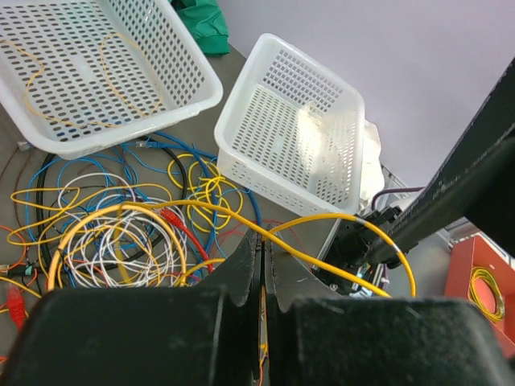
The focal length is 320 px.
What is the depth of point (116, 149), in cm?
47.7
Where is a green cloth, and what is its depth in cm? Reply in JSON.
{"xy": [201, 16], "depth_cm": 64.8}
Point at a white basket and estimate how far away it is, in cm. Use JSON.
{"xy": [288, 130], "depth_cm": 68.3}
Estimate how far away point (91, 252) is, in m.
0.388
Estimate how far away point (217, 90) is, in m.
0.469
